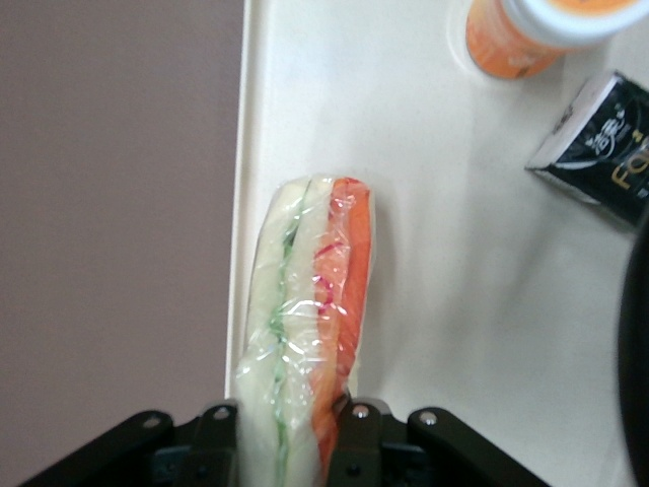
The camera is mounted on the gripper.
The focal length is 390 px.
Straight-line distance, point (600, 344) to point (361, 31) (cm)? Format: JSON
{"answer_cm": 22.6}
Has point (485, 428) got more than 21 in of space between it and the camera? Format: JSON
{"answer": false}
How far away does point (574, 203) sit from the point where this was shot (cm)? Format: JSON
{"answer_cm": 21.4}
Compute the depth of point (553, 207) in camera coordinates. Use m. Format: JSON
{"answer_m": 0.216}
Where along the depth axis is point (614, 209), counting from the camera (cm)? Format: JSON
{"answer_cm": 18.6}
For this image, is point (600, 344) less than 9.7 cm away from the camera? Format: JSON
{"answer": false}
